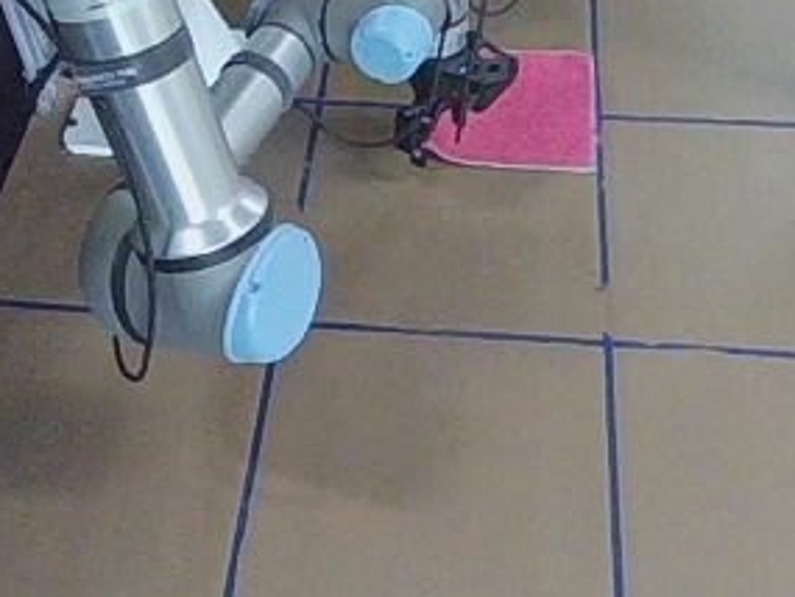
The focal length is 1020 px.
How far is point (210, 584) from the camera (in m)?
1.057
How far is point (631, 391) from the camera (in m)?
1.194
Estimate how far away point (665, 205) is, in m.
1.368
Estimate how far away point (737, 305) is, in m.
1.269
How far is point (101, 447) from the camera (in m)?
1.153
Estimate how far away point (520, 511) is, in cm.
110.8
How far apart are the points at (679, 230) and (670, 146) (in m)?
0.158
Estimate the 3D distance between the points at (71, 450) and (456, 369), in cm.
44.9
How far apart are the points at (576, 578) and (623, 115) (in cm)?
71.4
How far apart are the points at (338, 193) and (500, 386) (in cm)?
36.9
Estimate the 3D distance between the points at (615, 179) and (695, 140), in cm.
14.6
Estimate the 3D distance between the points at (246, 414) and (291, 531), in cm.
15.9
